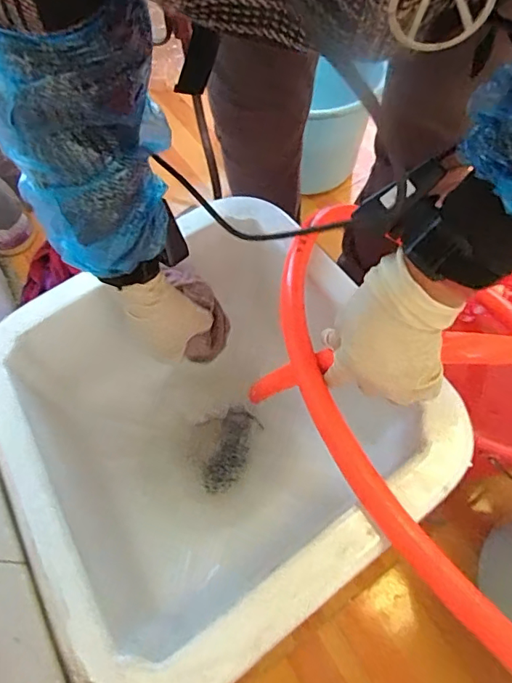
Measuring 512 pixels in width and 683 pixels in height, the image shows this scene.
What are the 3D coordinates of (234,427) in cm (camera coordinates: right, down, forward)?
(-3.0, 10.5, 65.9)

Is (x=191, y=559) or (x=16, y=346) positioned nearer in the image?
(x=16, y=346)

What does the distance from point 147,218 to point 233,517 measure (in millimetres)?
386

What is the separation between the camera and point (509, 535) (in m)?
0.73

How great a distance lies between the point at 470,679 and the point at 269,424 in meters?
0.42

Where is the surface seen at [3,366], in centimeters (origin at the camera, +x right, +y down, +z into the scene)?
(-25.5, 2.3, 48.6)

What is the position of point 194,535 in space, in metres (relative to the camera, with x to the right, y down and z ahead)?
(-0.072, 0.215, 0.602)

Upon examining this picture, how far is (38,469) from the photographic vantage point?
0.45 meters

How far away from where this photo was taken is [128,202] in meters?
0.38

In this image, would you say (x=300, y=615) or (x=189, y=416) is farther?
(x=189, y=416)

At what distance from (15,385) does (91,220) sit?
0.685ft

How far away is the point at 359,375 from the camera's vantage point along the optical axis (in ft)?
1.28

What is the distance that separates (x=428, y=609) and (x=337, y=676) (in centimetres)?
15.3

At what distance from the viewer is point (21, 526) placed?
42.6 centimetres

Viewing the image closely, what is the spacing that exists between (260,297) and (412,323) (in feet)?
1.00

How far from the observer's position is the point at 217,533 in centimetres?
60.7

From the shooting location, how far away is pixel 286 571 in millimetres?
409

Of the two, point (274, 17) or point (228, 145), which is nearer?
point (274, 17)

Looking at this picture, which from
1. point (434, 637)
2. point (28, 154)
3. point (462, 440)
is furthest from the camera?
point (434, 637)

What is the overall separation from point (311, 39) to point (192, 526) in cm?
53.4

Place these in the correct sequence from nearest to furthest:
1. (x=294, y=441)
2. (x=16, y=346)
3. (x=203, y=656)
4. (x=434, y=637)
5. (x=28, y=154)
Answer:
(x=28, y=154), (x=203, y=656), (x=16, y=346), (x=294, y=441), (x=434, y=637)

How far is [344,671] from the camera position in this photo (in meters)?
0.73

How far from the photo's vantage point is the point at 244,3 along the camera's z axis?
220mm
